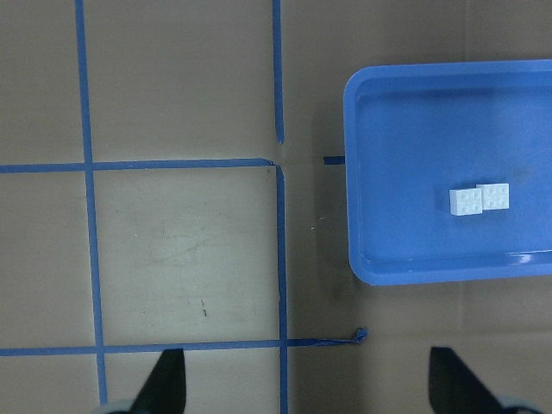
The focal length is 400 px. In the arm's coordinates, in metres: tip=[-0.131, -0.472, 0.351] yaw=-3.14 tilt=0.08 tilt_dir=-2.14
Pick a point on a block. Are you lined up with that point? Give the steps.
Block: pixel (467, 202)
Where the gripper would land: (278, 240)
Gap right in the picture ≈ 0.236 m
Gap up in the picture ≈ 0.045 m
Picture right, in the arm's axes = (cos(yaw), sin(yaw)) = (cos(-3.14), sin(-3.14)) = (-1.000, -0.002)
Picture up, in the arm's axes = (-sin(yaw), cos(yaw)) = (0.002, -1.000)
Move = gap right × picture right + gap up × picture up = 0.236 × (-1.000, -0.002) + 0.045 × (0.002, -1.000) = (-0.236, -0.045) m
New position = tip + move = (-0.131, -0.472) + (-0.236, -0.045) = (-0.367, -0.517) m
Length of the move = √((-0.236)² + (-0.045)²) = 0.240 m
Lined up (within 0.02 m)? 0.240 ≥ 0.02, so no
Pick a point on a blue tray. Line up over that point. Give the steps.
Blue tray: pixel (432, 129)
Where the gripper would land: (278, 240)
Gap right in the picture ≈ 0.199 m
Gap up in the picture ≈ 0.138 m
Picture right, in the arm's axes = (cos(yaw), sin(yaw)) = (cos(-3.14), sin(-3.14)) = (-1.000, -0.002)
Picture up, in the arm's axes = (-sin(yaw), cos(yaw)) = (0.002, -1.000)
Move = gap right × picture right + gap up × picture up = 0.199 × (-1.000, -0.002) + 0.138 × (0.002, -1.000) = (-0.199, -0.138) m
New position = tip + move = (-0.131, -0.472) + (-0.199, -0.138) = (-0.330, -0.610) m
Length of the move = √((-0.199)² + (-0.138)²) = 0.242 m
Lined up before moving (within 0.02 m)? 0.242 ≥ 0.02, so no
